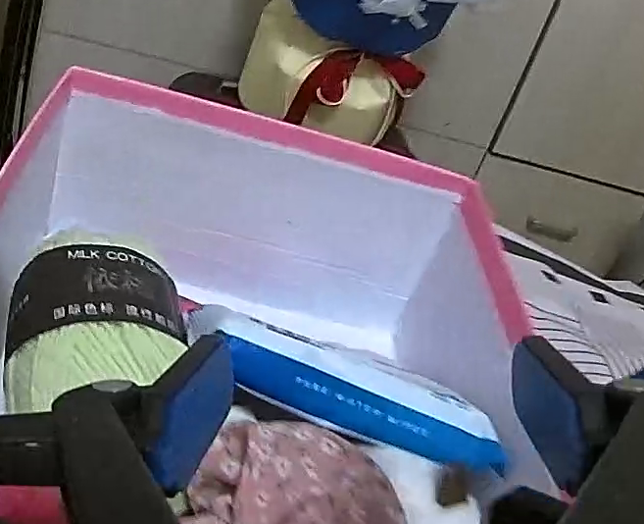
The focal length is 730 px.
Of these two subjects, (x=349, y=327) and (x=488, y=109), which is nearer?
(x=349, y=327)

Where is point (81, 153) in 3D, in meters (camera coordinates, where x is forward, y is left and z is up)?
(0.341, 0.117, 0.051)

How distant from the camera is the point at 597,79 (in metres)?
1.07

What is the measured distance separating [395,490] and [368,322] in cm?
17.2

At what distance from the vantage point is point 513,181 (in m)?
1.17

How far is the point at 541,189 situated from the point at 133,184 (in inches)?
37.53

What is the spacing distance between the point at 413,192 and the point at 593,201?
3.126 ft

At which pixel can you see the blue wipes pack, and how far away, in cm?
(366, 390), 25.7 cm

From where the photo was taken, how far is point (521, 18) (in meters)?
1.00

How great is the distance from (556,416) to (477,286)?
212mm

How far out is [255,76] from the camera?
0.85 m

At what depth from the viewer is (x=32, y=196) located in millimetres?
302

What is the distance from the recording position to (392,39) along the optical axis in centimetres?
76.4

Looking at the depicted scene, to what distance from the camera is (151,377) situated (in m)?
0.24

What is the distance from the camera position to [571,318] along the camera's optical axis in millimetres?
514

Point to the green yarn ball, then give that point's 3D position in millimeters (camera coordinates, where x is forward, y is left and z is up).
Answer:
(83, 357), at (238, 81, -33)

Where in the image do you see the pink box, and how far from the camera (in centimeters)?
[201, 202], 35.9 centimeters

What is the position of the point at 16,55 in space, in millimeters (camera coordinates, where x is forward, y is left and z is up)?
(1001, 463, 298)

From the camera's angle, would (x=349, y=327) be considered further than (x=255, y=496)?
Yes

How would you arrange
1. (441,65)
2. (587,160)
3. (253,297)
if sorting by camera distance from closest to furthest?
(253,297) < (441,65) < (587,160)
